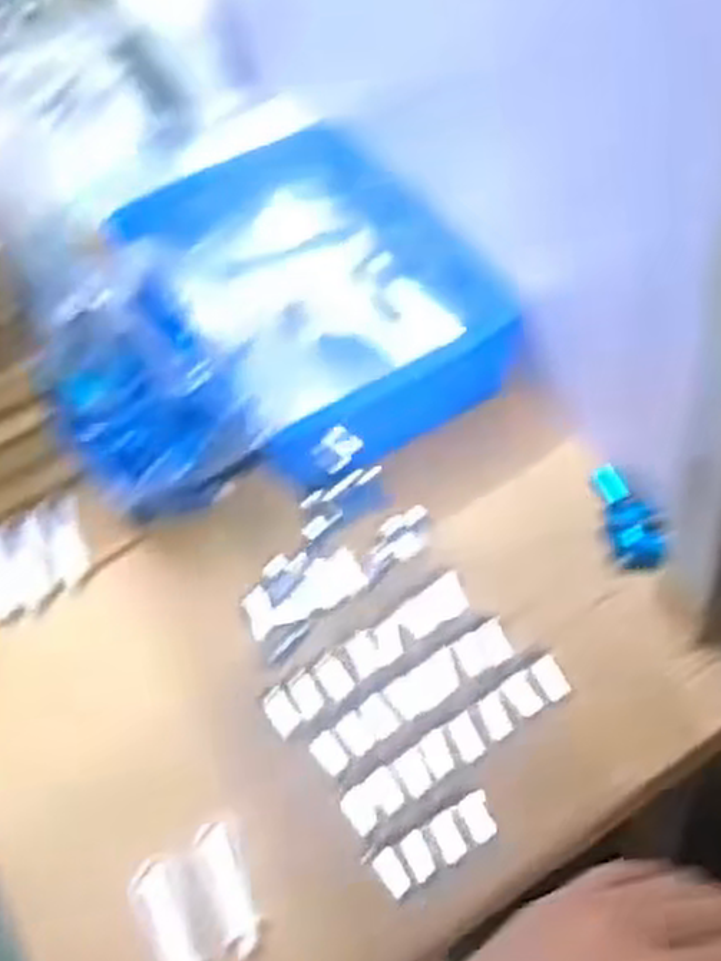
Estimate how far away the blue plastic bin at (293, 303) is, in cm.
89.3
